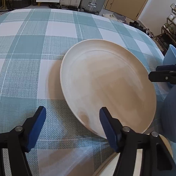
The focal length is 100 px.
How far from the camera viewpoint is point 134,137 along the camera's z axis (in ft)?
0.234

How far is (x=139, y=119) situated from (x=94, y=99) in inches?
4.47

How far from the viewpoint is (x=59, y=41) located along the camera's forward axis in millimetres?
246

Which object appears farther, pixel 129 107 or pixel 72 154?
pixel 129 107

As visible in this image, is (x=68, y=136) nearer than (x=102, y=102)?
Yes

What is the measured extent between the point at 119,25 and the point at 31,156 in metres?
0.559

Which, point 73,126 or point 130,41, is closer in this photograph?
point 73,126

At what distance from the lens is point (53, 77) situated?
19.4 centimetres

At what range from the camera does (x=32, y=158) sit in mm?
119

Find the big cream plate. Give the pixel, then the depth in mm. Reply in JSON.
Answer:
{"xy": [107, 85], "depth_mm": 225}

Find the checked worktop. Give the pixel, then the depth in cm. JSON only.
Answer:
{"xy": [21, 46], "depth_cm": 20.1}

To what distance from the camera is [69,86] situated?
18.9 cm

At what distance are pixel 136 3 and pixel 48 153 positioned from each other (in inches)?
113.44

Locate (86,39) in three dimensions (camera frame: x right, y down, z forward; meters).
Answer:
(-0.002, -0.142, 0.282)

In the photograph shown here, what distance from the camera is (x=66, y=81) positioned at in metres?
0.184

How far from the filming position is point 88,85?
0.208m

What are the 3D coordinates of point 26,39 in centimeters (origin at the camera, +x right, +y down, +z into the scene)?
(-15.9, -12.8, 21.5)

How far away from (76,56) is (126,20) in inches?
102.05

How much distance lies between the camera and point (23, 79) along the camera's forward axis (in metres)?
0.171
